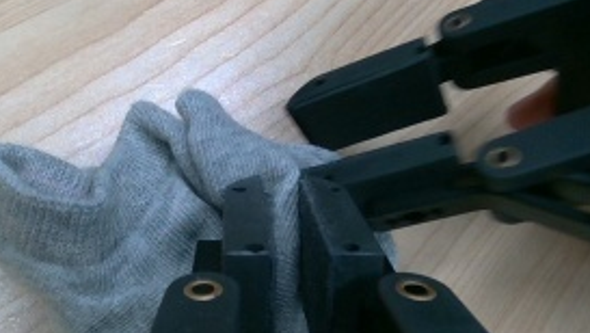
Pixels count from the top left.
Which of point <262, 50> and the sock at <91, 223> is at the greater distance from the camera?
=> point <262, 50>
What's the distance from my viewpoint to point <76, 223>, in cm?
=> 8.5
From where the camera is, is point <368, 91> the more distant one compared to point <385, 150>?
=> yes
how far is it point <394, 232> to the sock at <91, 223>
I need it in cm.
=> 9.1
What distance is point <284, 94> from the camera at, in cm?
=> 15.8
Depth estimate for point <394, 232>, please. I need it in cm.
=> 14.6
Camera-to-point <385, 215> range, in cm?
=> 9.6
